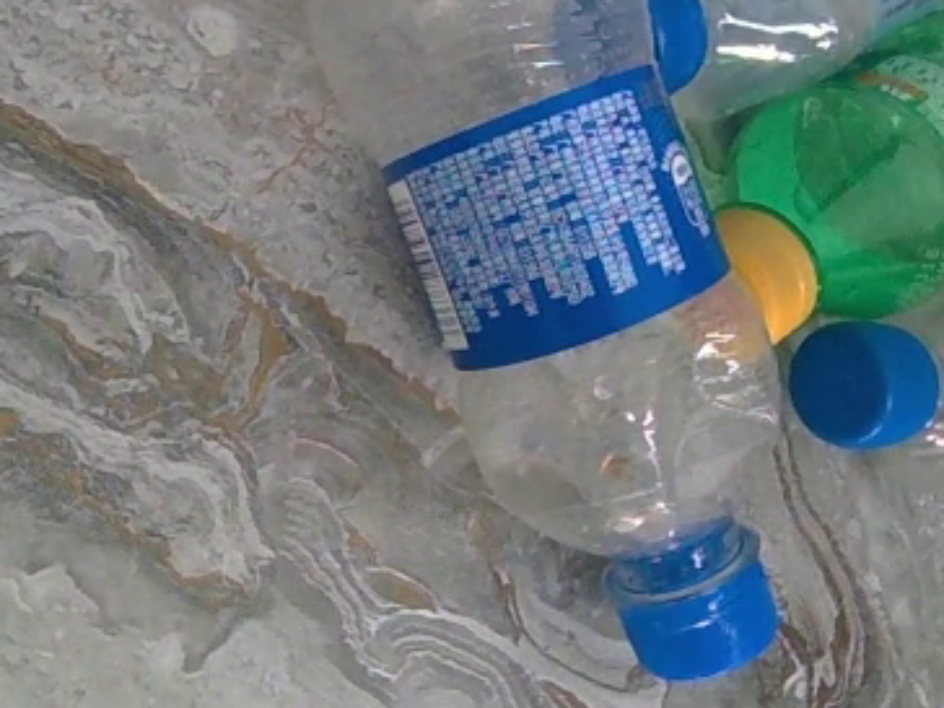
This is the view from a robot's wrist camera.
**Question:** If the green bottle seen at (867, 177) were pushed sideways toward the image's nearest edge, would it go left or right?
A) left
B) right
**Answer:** B

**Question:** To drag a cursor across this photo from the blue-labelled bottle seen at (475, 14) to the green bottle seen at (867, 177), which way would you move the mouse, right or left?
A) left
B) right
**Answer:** B

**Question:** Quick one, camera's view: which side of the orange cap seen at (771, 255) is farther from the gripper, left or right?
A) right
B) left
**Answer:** A

